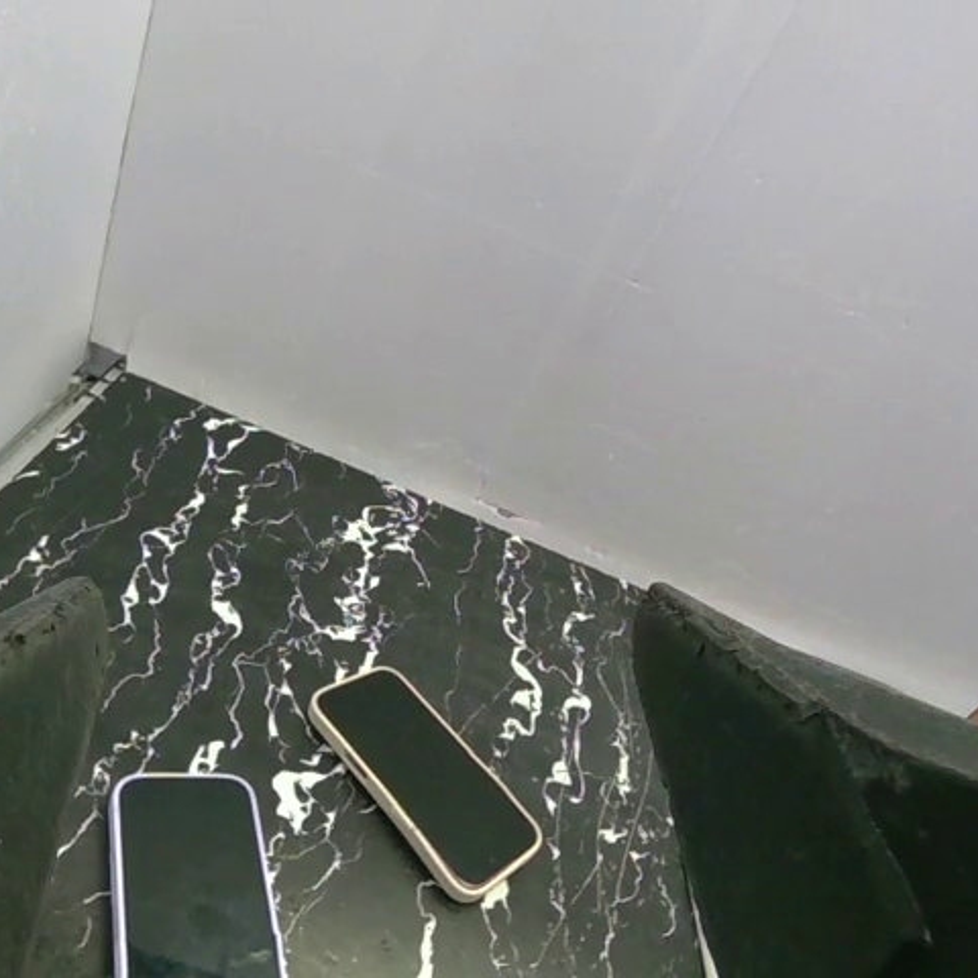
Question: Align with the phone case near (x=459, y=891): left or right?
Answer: Right

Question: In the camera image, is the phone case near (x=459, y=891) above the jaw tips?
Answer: No

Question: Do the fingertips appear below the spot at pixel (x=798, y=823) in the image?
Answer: No

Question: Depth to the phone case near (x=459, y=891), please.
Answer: 46.8 centimeters

